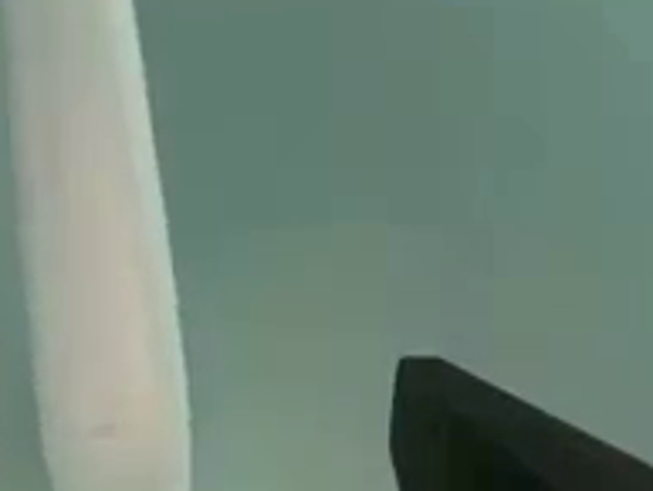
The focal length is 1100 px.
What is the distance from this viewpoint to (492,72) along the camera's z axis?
15.2 centimetres

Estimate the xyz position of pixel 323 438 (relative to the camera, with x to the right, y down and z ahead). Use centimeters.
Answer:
(-0.1, 2.7, 15.7)

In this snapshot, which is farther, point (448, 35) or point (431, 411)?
point (448, 35)

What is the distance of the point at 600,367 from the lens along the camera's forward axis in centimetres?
16.1

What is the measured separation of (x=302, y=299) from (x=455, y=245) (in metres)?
0.022

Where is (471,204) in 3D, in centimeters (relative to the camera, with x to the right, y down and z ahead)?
(1.9, -0.6, 15.5)

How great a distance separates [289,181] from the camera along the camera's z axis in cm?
15.1

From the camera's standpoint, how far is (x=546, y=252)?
15.7 centimetres

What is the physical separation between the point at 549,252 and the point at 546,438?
0.067m

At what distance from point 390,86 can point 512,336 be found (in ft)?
0.125

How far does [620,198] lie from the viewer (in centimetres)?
15.7

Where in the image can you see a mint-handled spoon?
(76, 137)

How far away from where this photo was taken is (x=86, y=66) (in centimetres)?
12.9

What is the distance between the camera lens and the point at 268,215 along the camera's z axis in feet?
0.498

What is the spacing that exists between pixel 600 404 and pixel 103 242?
0.242ft

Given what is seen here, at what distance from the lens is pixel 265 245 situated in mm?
152
